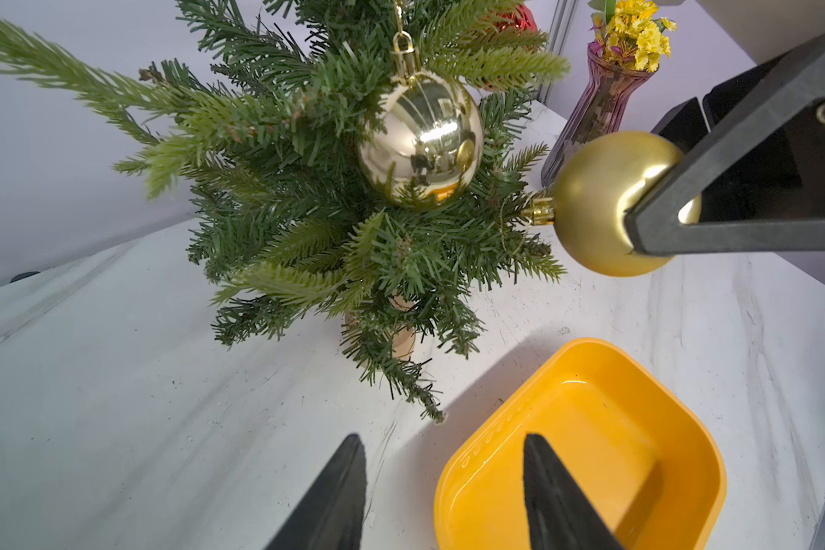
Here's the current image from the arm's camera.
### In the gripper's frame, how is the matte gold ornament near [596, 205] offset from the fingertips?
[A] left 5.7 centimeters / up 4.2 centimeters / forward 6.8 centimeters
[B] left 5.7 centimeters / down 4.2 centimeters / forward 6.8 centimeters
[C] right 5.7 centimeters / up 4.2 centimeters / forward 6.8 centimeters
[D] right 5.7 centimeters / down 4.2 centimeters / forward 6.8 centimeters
[C]

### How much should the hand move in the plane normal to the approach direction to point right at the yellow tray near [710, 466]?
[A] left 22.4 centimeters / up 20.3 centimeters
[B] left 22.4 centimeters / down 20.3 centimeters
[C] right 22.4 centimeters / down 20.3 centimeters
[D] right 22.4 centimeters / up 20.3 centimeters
[C]

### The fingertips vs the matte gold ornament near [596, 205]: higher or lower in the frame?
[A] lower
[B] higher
[A]

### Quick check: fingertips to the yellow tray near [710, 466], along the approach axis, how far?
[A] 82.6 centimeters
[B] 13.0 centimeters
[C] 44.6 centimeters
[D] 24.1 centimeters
[B]

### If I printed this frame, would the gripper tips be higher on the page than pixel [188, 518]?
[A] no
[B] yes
[B]

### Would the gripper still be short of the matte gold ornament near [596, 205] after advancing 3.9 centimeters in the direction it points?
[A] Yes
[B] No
[A]

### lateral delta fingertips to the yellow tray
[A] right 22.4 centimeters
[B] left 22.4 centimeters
[A]

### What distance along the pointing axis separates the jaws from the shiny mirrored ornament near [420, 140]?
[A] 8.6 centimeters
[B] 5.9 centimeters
[A]

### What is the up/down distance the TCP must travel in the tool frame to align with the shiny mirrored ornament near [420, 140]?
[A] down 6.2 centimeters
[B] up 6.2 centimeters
[B]

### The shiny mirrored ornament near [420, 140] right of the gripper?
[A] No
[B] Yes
[A]

